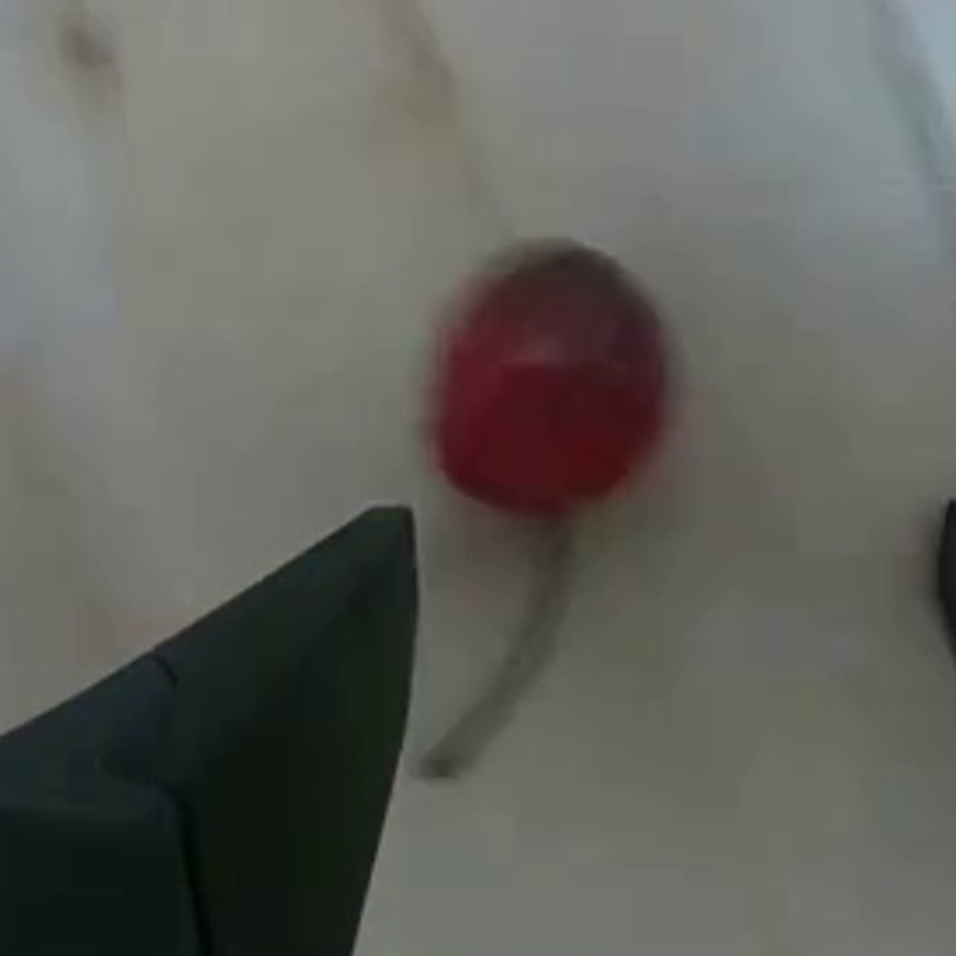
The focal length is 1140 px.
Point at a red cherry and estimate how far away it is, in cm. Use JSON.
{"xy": [551, 393], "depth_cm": 9.5}
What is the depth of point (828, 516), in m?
0.113
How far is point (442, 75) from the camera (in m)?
0.115
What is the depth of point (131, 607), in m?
0.119
